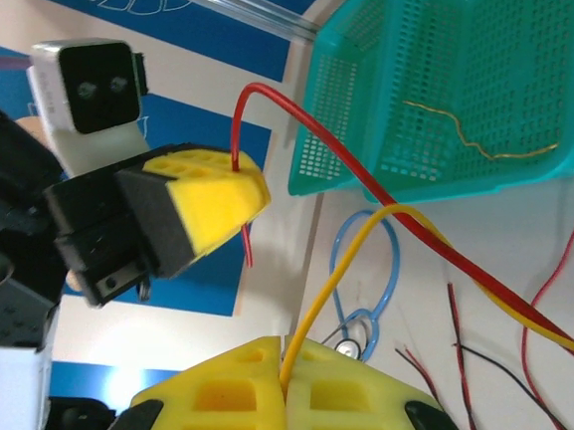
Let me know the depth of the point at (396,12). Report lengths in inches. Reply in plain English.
21.0 in or so.
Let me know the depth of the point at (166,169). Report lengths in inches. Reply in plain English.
7.2 in or so.
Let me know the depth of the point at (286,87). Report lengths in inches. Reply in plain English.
34.4 in or so.
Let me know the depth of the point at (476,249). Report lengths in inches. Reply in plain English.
17.8 in or so.
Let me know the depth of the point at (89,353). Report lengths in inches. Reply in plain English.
28.7 in or so.
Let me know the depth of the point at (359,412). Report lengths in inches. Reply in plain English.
2.4 in or so.
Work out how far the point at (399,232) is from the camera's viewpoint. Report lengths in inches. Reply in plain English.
It's 23.1 in away.
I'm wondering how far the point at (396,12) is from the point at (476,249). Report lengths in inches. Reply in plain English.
Around 13.1 in, point to point.
